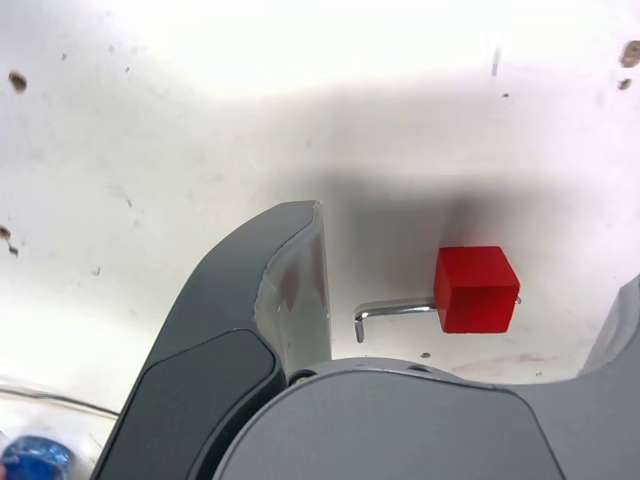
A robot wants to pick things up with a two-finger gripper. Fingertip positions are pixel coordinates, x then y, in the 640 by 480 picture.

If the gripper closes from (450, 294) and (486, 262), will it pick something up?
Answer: No

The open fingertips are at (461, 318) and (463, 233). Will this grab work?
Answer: Yes

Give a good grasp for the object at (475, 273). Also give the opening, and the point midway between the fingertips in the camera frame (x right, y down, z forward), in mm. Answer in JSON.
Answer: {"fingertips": [[427, 318], [513, 230]], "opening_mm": 85, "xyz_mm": [98, 25, 255]}

